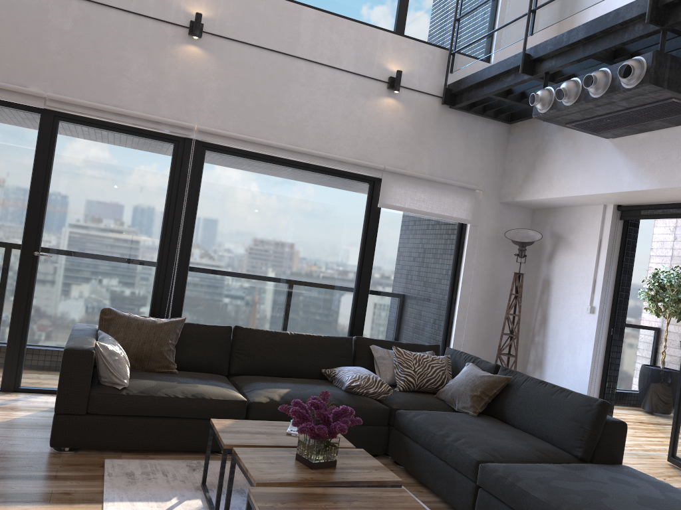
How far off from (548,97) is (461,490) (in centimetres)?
260

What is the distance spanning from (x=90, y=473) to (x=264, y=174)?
2.67 m

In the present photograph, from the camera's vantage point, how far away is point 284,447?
9.06 feet

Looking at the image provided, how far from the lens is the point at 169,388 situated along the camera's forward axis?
3.47 m

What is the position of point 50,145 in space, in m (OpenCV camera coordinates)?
(-2.10, -0.86, 4.26)

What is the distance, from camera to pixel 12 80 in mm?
4099

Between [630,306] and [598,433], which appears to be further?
[630,306]

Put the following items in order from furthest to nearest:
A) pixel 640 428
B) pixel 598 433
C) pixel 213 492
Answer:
pixel 640 428 → pixel 598 433 → pixel 213 492

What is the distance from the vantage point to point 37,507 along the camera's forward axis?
8.42 feet

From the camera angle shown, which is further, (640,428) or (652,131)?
(640,428)

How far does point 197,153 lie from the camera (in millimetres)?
4618

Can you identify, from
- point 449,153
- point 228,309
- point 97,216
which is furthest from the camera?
point 449,153

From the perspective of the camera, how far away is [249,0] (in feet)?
15.3

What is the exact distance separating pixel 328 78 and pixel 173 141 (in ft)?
4.52

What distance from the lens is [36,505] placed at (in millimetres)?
2583

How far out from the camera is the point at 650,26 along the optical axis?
3.36 metres

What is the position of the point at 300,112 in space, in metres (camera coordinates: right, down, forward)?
(-0.33, -1.25, 4.85)

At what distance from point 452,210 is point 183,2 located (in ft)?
9.30

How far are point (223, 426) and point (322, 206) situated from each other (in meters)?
2.53

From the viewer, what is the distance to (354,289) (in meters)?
5.19

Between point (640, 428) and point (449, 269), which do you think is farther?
point (640, 428)

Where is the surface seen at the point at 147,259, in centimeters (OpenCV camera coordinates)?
(-149, -3, 455)

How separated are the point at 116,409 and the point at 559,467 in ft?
7.86
